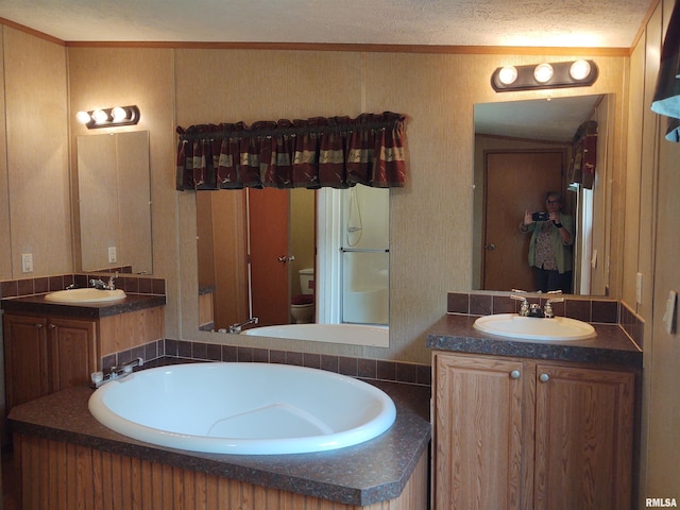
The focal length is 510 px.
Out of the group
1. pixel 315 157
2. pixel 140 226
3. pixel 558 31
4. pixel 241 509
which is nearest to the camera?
pixel 241 509

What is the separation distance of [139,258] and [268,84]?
4.48 feet

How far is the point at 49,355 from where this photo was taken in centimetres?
291

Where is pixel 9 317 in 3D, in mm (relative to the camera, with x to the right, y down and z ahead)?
(-1958, 368, 3021)

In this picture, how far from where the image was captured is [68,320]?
112 inches

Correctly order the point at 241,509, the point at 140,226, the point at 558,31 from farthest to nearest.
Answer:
the point at 140,226
the point at 558,31
the point at 241,509

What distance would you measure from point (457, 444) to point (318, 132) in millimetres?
1667

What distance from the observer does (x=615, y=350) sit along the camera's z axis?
1.84 meters

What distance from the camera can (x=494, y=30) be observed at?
88.3 inches

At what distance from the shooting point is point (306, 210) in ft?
9.34

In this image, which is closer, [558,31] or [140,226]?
[558,31]

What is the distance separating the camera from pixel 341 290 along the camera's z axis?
9.20 feet

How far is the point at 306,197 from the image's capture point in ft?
9.26

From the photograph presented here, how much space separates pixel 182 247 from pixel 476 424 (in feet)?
6.52

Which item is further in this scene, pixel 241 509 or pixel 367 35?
pixel 367 35

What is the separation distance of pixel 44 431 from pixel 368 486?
1401 millimetres

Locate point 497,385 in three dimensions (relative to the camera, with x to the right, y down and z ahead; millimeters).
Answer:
(620, 511, 2006)

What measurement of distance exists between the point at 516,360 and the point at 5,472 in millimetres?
2874

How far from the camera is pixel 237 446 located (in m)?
1.86

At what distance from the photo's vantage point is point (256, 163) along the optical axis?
2.86 meters

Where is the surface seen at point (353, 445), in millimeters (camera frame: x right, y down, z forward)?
(50, 713, 1909)

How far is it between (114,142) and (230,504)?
2390 mm

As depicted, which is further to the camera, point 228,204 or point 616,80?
point 228,204
